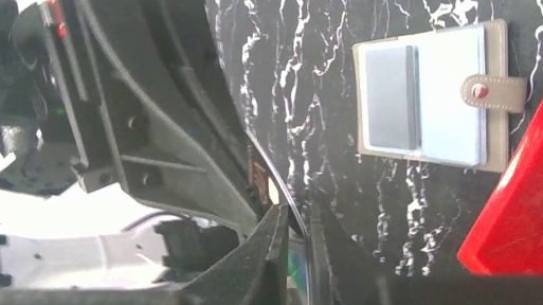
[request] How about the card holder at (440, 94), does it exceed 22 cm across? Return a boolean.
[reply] False
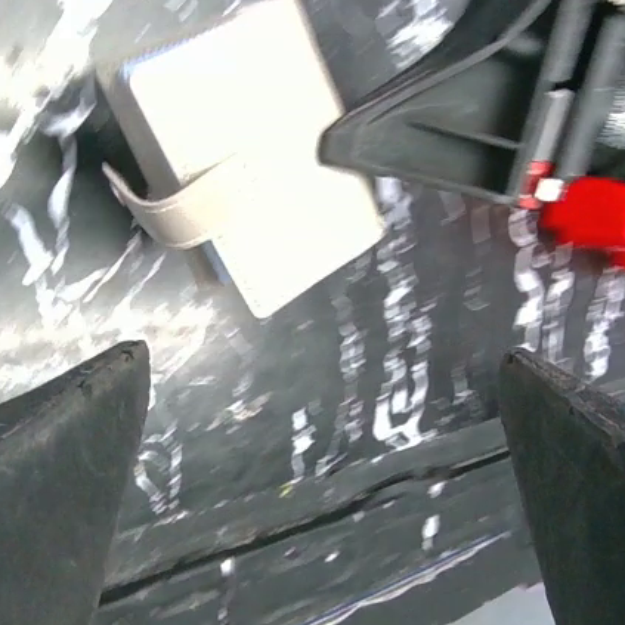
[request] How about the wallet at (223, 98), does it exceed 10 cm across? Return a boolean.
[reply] False
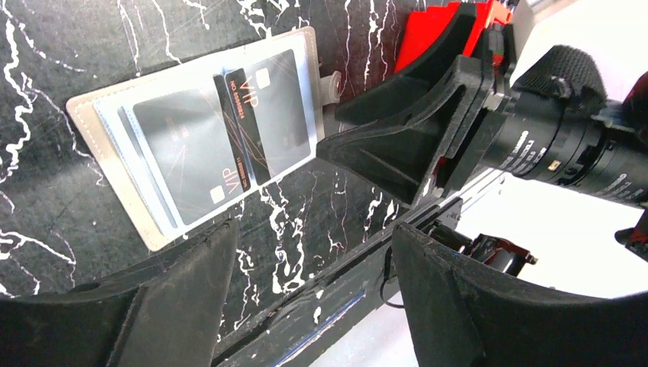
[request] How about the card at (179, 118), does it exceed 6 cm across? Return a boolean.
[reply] False
